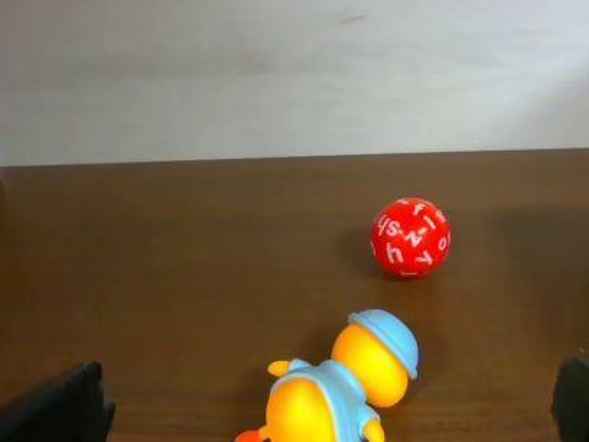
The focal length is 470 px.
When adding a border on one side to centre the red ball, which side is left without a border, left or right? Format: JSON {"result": "left"}
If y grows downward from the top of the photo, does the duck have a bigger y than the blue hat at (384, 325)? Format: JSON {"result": "yes"}
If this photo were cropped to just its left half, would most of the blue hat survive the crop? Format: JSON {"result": "no"}
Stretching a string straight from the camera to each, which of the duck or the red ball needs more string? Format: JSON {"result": "the red ball"}
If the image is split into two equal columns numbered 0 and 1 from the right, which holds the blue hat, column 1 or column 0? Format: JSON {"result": "column 0"}
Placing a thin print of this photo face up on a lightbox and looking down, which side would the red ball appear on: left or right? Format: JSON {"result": "right"}
